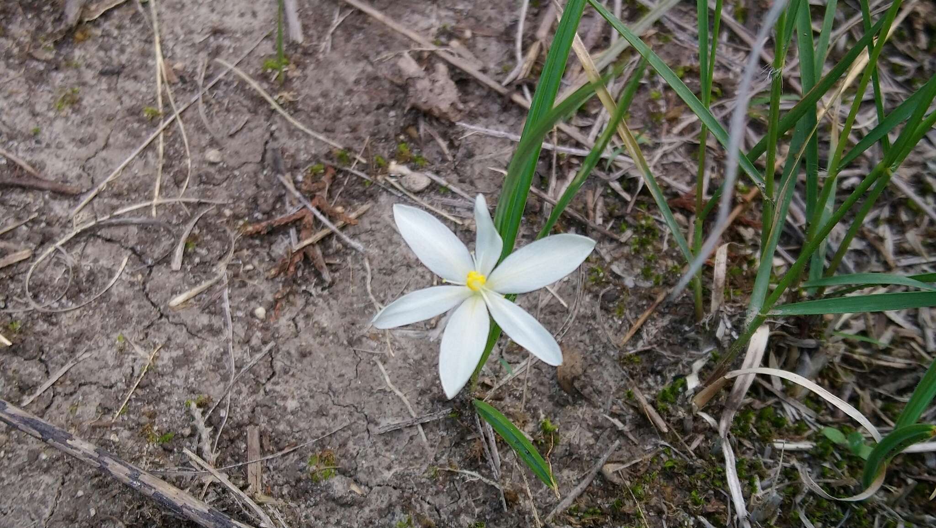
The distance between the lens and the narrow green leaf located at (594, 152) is 11.1 centimetres.
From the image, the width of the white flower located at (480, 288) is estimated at 3.8 centimetres.
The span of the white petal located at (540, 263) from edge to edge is 0.7 centimetres.
